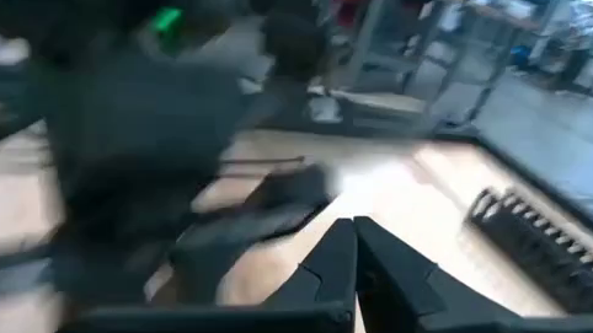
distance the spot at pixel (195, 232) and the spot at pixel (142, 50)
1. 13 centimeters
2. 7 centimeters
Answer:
2. 7 centimeters
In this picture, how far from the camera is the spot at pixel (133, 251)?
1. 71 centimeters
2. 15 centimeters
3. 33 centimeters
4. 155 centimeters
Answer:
2. 15 centimeters
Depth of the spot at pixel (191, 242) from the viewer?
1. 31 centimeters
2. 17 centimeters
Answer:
2. 17 centimeters
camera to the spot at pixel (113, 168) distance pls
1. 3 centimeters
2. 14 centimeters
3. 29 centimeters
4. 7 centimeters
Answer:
2. 14 centimeters
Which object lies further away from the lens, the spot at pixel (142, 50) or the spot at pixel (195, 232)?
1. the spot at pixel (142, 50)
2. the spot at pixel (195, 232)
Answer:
2. the spot at pixel (195, 232)
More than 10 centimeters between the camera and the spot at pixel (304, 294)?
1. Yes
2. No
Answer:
2. No
